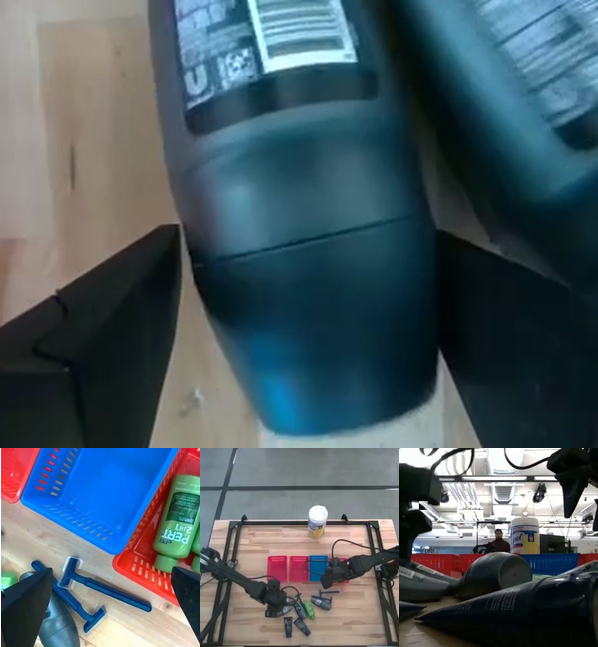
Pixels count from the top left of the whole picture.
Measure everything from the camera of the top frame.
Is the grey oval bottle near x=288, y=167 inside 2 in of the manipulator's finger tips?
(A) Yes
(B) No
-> (A) Yes
